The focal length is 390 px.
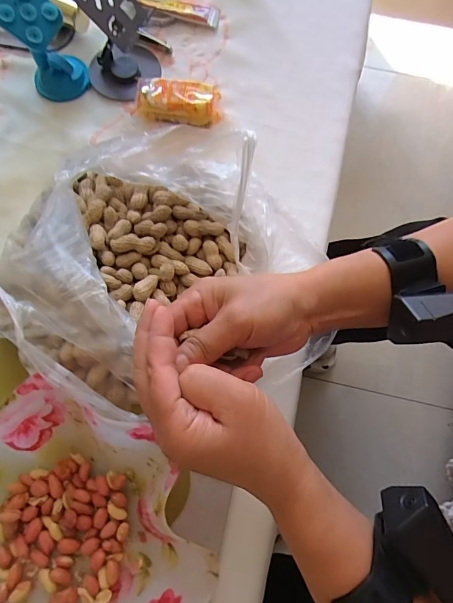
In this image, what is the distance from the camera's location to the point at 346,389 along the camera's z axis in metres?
0.771

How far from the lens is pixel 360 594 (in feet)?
0.701

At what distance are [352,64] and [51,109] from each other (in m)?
0.360

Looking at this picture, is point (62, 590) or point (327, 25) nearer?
point (62, 590)

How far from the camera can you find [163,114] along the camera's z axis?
43.6 cm

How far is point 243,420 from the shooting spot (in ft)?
0.691

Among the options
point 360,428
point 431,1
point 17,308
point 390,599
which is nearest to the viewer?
point 390,599

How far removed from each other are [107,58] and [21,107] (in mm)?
113

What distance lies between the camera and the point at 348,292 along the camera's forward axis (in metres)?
0.272

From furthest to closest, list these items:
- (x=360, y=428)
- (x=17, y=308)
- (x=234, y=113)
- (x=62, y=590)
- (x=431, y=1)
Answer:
(x=431, y=1), (x=360, y=428), (x=234, y=113), (x=62, y=590), (x=17, y=308)

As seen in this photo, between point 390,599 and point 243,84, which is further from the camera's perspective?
point 243,84

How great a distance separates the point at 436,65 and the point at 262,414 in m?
1.162

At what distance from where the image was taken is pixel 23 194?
16.44 inches

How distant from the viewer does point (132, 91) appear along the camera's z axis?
1.487ft

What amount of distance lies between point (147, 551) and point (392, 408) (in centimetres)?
59.8

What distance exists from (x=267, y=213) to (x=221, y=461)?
22.5 centimetres

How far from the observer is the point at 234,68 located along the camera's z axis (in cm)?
46.4

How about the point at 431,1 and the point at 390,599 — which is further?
the point at 431,1

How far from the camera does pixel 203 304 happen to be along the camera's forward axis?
26.2 centimetres

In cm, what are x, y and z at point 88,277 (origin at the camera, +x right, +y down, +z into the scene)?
(-10.8, -1.8, 30.5)

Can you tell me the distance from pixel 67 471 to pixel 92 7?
431 mm

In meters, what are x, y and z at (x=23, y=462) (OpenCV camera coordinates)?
(-0.176, 0.141, 0.337)

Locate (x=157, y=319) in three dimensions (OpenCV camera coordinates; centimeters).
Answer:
(-4.3, 1.2, 24.4)
